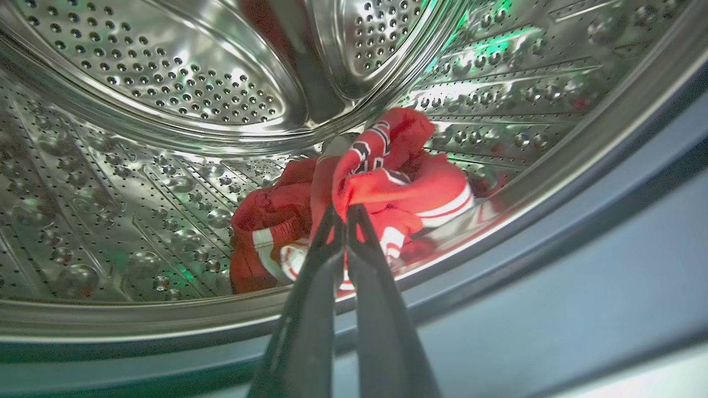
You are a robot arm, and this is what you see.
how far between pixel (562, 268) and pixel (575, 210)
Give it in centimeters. approx 3.4 cm
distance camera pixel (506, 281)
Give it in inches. 6.5 in, roughly.
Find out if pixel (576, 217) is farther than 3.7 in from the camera yes
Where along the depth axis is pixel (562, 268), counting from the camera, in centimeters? I'd estimate 15.0 cm.
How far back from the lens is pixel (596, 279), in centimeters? It's about 13.8 cm away.
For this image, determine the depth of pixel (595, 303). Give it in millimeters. 137 mm, roughly.
